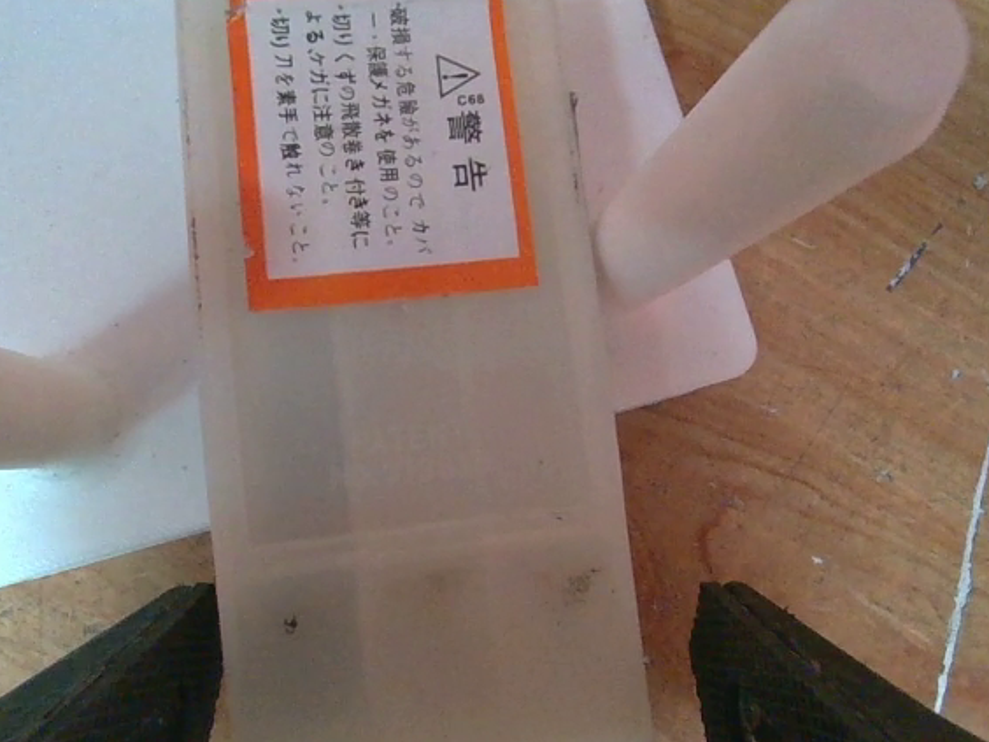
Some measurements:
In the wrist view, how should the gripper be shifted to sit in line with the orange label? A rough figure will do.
left 0 inches, up 2 inches
